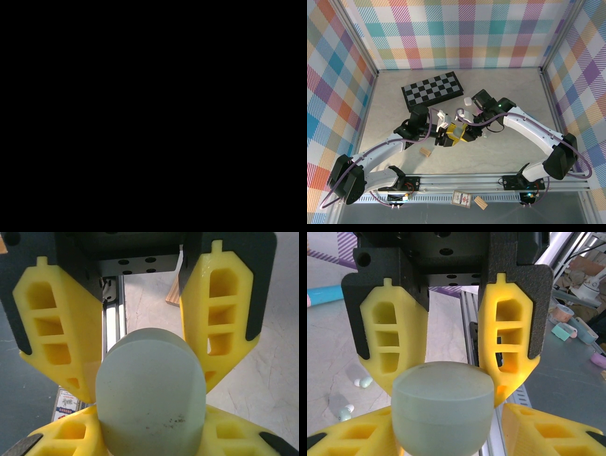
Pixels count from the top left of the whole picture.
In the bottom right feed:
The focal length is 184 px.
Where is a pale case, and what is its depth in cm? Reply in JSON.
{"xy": [440, 418], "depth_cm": 5.6}
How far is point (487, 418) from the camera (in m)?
0.06
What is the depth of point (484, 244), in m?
0.08
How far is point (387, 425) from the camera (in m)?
0.07
